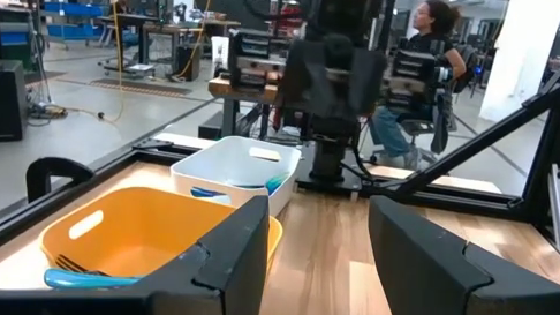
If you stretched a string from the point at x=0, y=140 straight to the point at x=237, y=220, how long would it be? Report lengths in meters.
3.742
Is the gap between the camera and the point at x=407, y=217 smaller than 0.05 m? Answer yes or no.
no
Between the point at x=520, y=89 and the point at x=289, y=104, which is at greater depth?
point at x=520, y=89
